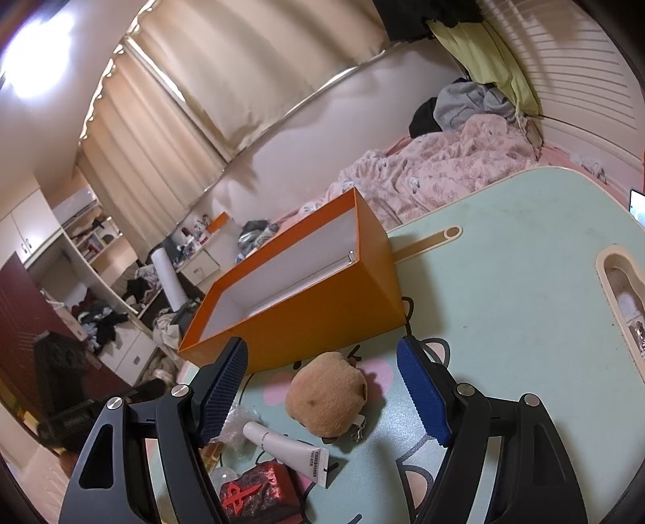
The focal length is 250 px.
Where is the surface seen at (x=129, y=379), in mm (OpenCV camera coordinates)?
(-1537, 839, 1407)

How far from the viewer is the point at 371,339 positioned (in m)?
0.184

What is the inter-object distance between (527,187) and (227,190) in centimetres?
182.2

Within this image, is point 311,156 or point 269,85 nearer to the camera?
point 269,85

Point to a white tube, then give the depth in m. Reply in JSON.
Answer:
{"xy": [288, 450], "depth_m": 0.134}

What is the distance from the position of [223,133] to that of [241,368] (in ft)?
5.638

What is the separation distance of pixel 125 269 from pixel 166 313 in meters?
0.831

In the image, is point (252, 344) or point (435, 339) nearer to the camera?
point (435, 339)

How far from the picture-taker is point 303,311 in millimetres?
174

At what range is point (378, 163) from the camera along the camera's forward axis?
98.7cm

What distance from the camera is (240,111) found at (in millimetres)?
1256

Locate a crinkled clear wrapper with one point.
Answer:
[236,427]

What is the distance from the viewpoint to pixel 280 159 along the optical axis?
1462 millimetres

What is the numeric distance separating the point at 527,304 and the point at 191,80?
6.305 ft

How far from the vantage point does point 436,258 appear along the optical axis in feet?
0.660

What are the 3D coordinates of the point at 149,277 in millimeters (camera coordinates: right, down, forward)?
(-1640, 35, 1950)

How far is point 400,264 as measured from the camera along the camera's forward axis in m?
0.230

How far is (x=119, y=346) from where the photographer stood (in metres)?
1.447

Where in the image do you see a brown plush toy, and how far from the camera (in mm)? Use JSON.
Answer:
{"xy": [326, 393], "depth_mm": 136}

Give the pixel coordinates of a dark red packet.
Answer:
(258,494)

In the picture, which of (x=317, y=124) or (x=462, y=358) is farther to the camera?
(x=317, y=124)
